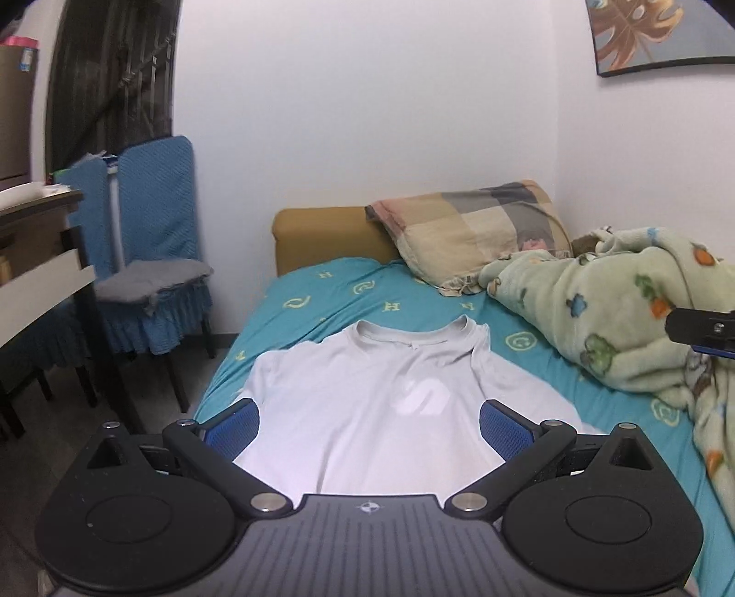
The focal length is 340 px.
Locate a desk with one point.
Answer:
(37, 257)

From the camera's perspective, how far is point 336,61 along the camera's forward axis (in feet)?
3.161

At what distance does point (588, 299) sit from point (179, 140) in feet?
4.461

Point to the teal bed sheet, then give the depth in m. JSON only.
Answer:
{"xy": [322, 294], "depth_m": 0.845}

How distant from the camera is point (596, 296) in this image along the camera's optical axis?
0.507m

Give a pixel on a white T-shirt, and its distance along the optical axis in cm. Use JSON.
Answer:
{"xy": [377, 363], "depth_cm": 53.9}

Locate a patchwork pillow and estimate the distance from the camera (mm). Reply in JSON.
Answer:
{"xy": [473, 230], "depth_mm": 975}

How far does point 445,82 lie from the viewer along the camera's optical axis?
1017mm

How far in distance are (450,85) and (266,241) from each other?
0.910 metres

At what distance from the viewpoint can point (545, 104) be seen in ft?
3.442

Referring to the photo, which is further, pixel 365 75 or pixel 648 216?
pixel 365 75

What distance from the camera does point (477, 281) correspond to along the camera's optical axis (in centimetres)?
91.8

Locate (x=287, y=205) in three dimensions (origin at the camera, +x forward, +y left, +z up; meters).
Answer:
(1.171, 0.299, 0.416)

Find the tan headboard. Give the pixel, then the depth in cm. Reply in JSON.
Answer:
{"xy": [322, 234], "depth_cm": 107.8}

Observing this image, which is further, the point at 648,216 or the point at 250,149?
the point at 250,149

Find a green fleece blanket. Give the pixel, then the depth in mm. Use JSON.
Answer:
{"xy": [620, 312], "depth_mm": 466}

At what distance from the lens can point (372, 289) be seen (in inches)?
34.48

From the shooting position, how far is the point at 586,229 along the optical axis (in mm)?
1060

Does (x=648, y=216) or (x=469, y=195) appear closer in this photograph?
(x=648, y=216)

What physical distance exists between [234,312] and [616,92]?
165.2 centimetres

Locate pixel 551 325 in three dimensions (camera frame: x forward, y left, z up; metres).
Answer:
(0.593, -0.346, -0.009)

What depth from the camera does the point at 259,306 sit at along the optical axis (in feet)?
2.666

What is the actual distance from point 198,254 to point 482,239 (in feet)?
3.328
